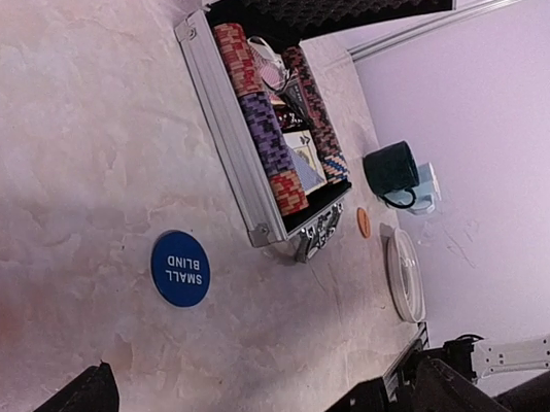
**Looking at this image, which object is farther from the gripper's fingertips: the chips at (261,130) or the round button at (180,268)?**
The chips.

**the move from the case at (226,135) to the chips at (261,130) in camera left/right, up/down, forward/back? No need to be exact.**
Right 3 centimeters, up 0 centimeters, forward 0 centimeters.

